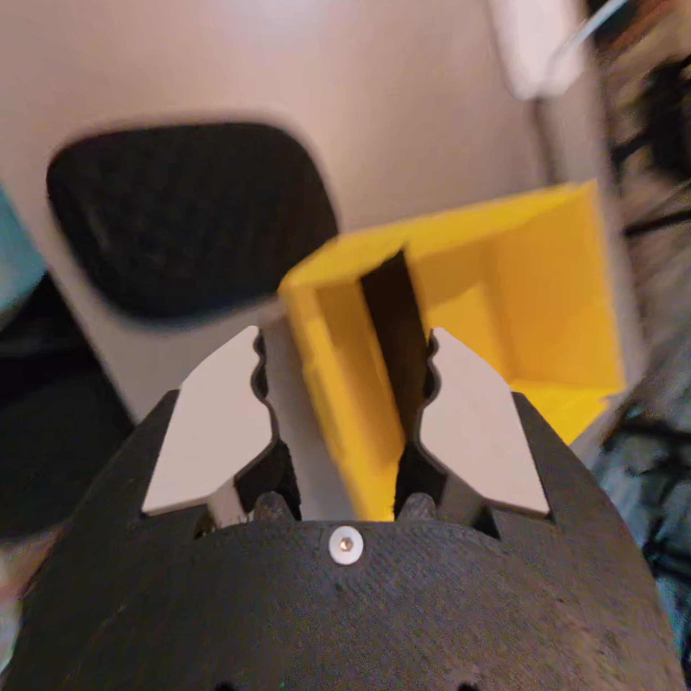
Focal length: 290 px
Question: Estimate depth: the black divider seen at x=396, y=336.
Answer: Around 25.1 centimeters.

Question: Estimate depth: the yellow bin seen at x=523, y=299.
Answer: Around 35.3 centimeters.

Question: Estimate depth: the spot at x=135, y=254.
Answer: Around 18.3 centimeters.

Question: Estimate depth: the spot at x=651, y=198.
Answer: Around 230.2 centimeters.

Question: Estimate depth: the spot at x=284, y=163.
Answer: Around 22.8 centimeters.

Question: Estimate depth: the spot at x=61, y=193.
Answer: Around 16.8 centimeters.

